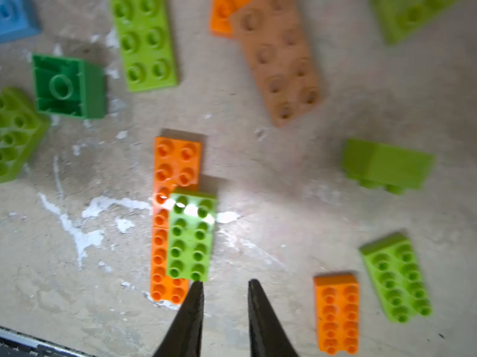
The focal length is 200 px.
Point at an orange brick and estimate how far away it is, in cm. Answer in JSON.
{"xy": [335, 289], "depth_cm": 15.6}
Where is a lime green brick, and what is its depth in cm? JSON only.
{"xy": [389, 257], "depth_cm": 14.5}
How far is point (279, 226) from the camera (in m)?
0.156
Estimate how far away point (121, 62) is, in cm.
13.5
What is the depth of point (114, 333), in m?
0.200
